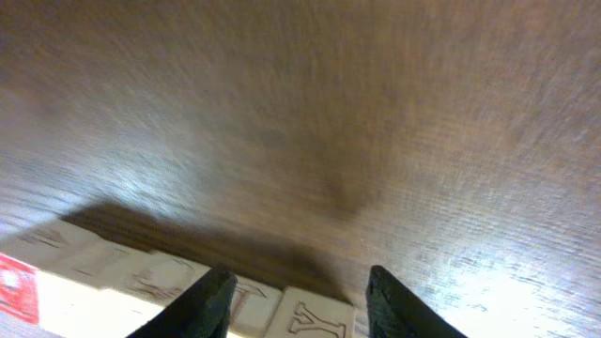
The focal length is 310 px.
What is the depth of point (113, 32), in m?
0.12
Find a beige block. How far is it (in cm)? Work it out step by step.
Pixel: (312, 315)
Edges: (276, 312), (354, 312)
Size in the image = 354 − 276 = 78 px
Actual size ≈ 3.2 cm
Distance from the camera = focal length × actual size ÷ size in the image = 310 × 3.2 ÷ 78 = 12.7 cm
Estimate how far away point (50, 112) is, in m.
0.14
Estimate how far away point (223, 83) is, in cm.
11.7
